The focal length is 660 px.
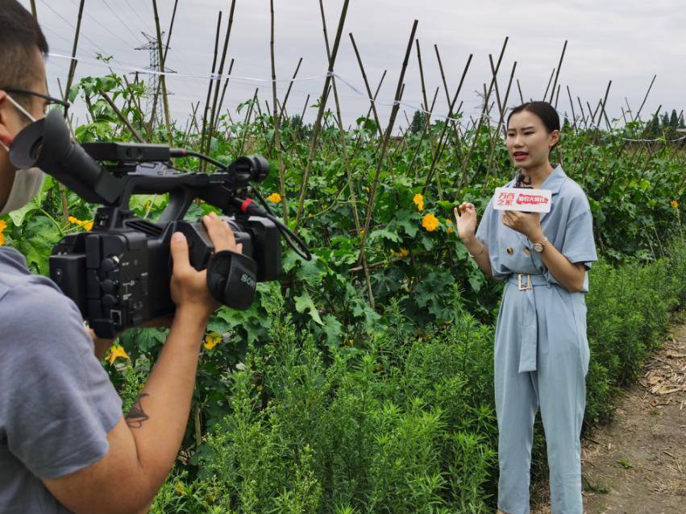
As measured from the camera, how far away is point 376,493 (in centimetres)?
207

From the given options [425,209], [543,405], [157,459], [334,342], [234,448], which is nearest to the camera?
[157,459]

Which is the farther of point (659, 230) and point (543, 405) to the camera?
point (659, 230)

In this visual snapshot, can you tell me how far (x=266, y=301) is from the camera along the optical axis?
8.66ft

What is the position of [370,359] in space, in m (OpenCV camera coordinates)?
(0.10, 0.37, 2.39)

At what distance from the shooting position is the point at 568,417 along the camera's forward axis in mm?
2527

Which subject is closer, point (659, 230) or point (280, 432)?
point (280, 432)

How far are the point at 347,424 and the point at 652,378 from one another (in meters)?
3.46

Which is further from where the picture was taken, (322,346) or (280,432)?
(322,346)

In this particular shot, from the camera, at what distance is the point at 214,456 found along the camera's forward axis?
2.24 meters

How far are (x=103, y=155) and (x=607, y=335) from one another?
12.6 feet

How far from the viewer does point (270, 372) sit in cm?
249

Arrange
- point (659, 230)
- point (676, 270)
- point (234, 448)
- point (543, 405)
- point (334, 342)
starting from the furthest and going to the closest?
1. point (659, 230)
2. point (676, 270)
3. point (334, 342)
4. point (543, 405)
5. point (234, 448)

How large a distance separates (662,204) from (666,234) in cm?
71

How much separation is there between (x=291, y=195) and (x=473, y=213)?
5.62 feet

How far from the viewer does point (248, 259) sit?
1.02m

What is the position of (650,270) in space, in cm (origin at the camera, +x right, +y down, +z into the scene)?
(282, 12, 610)

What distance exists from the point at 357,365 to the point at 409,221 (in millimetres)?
1099

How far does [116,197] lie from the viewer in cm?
96

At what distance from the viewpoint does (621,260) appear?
7342mm

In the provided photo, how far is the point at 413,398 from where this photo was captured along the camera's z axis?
99.9 inches

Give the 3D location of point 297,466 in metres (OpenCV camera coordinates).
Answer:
(-0.14, 0.64, 2.04)

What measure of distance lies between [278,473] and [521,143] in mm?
1526
